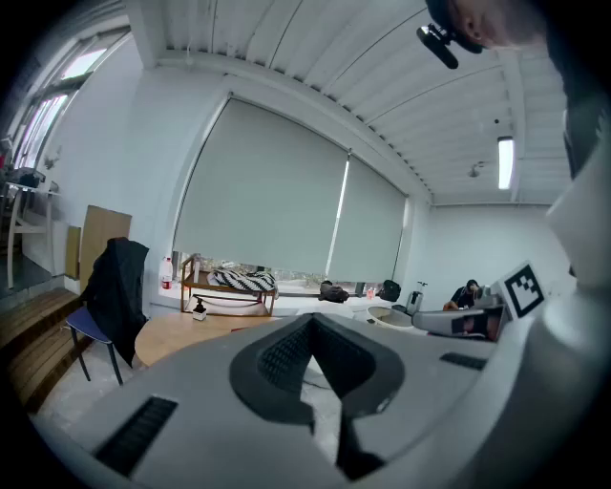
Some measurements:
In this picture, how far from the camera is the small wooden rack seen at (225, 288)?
0.88 m
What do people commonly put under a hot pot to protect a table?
A trivet or heat-resistant mat.
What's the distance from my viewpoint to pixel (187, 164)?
0.98 m
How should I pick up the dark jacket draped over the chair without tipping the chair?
Grip the jacket near its top and lift it gently upward, clear of the chair back, rather than pulling it sideways.
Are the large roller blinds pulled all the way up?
No, they're mostly down.
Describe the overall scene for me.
This is a wide fisheye view of a bright room with white walls, a ridged white ceiling and large windows covered by pale roller blinds. A gripper with dark fingers fills the foreground, with a round-edged wooden table and a chair with a dark garment on it beyond. Part of a person's head shows at the top right, and someone else is visible in the background on the right.
